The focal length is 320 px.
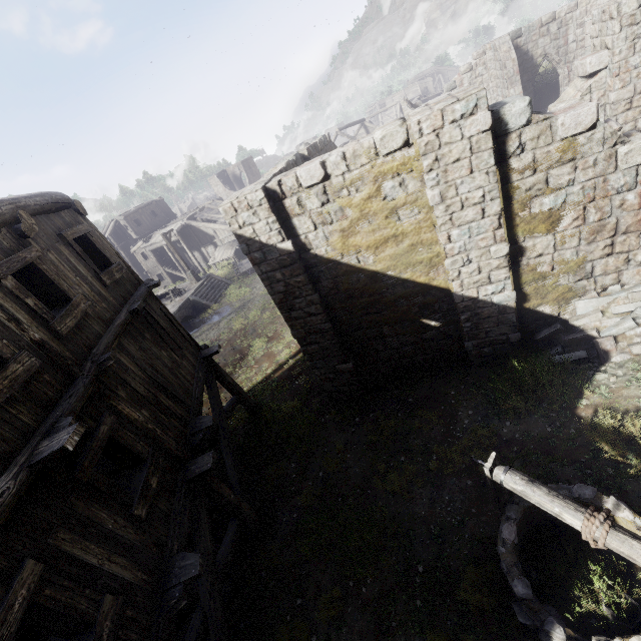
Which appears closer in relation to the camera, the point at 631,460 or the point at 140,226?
the point at 631,460

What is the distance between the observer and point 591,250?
721cm

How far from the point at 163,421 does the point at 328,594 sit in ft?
15.9

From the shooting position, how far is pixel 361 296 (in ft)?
29.2

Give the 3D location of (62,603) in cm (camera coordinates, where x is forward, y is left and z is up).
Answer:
(362, 291, -320)

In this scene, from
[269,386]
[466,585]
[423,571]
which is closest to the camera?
[466,585]

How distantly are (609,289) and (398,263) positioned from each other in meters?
5.01

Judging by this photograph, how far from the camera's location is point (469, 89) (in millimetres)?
6020

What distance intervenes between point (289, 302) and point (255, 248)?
5.86 ft

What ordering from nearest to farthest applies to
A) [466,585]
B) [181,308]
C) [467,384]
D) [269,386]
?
[466,585] < [467,384] < [269,386] < [181,308]

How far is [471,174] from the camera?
6.40m

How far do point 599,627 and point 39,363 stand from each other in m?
8.69

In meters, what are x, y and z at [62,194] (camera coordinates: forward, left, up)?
(7.90, 6.36, 3.10)

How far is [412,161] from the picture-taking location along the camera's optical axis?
6.70 metres

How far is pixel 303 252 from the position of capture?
845 centimetres

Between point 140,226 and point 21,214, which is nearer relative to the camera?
point 21,214

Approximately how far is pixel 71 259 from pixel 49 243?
0.50 metres

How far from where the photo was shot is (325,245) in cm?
819

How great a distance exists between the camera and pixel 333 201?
749 cm

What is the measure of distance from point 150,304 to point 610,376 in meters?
11.4

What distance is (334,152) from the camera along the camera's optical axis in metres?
7.19

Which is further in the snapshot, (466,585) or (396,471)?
(396,471)

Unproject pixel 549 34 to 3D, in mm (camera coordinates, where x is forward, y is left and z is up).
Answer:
(18734, -13378, 16715)
